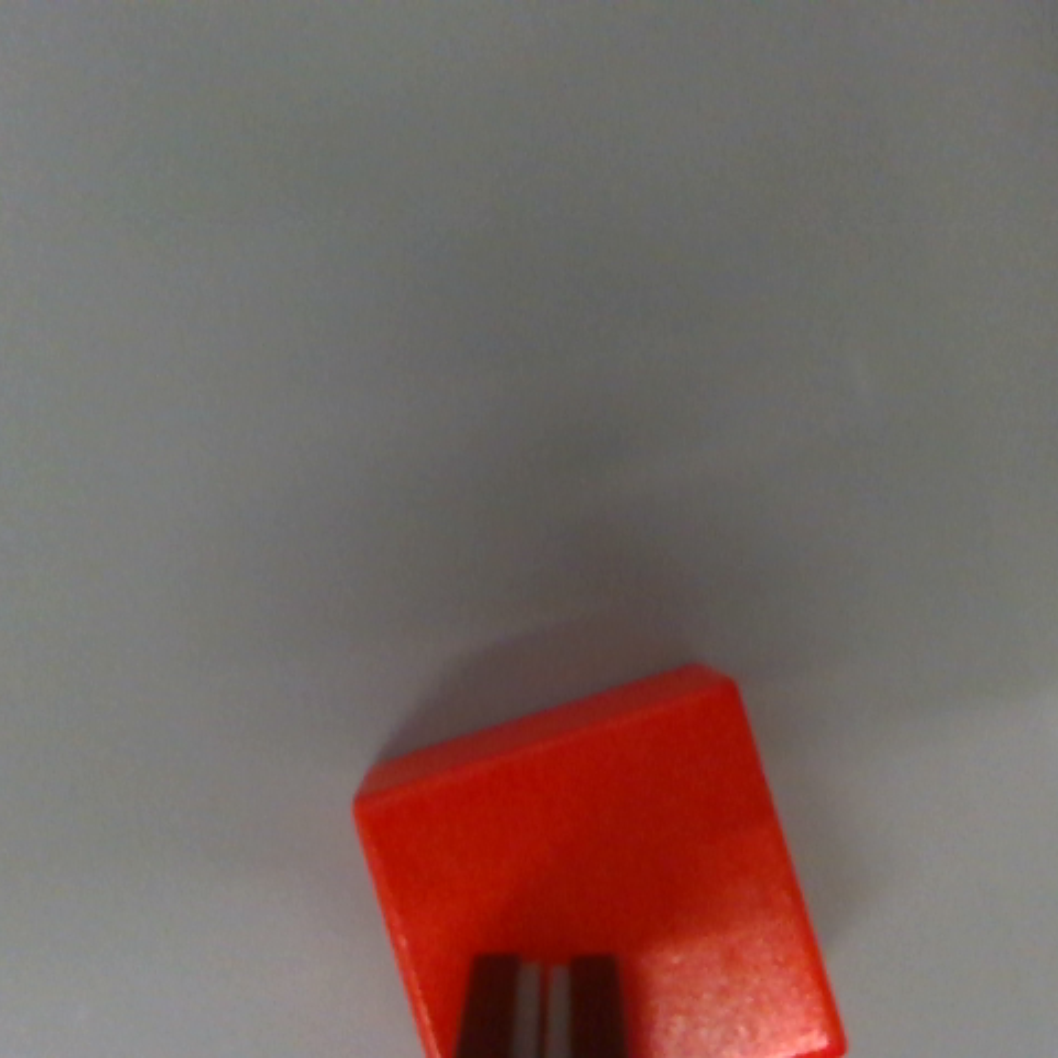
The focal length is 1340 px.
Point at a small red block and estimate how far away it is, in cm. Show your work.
Position in the image: (607, 821)
Edge pixels: (401, 972), (787, 853)
Apparent span = √((787 − 401)² + (972 − 853)²) = 404 px
True span ≈ 4.3 cm
Distance from the camera = focal length × true span / apparent span = 1340 × 4.3 / 404 = 14.3 cm
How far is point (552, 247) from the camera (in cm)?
16.3
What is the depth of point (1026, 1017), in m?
0.17
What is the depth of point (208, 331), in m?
0.16
